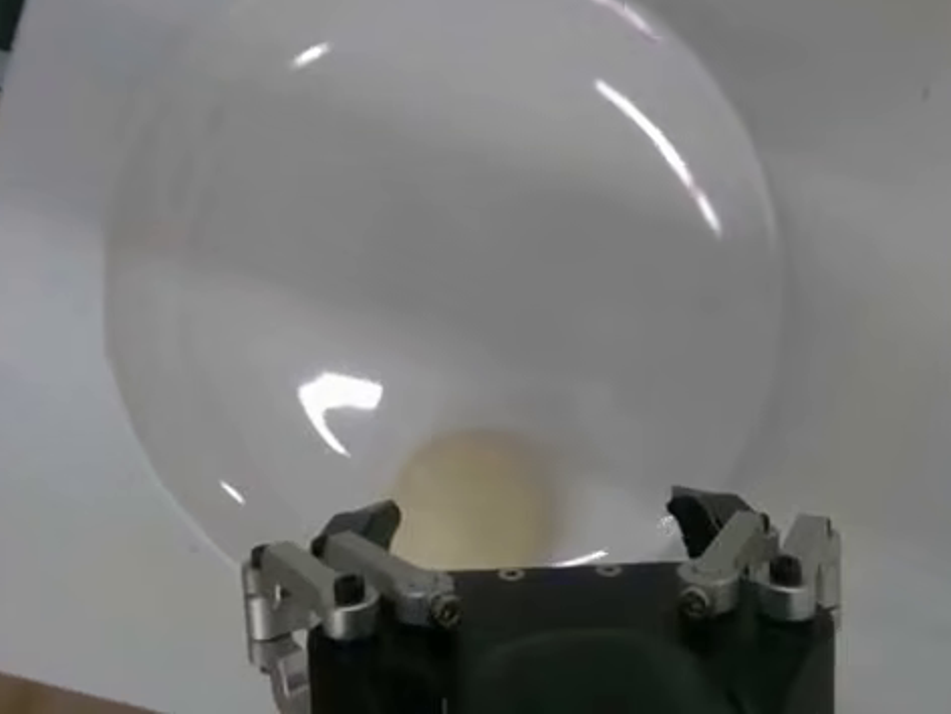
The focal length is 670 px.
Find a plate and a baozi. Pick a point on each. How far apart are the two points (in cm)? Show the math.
Plate: at (438, 234), depth ≈ 32.1 cm
Baozi: at (480, 493), depth ≈ 32.1 cm
Offset across the image ≈ 12.6 cm
Depth offset = 32.1 − 32.1 = 0.0 cm
Total distance = √(offset across the image² + depth offset²) = √(12.6² + 0.0²) = 12.6 cm
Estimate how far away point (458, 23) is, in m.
0.307
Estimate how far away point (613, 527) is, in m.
0.331
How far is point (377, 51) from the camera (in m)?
0.307
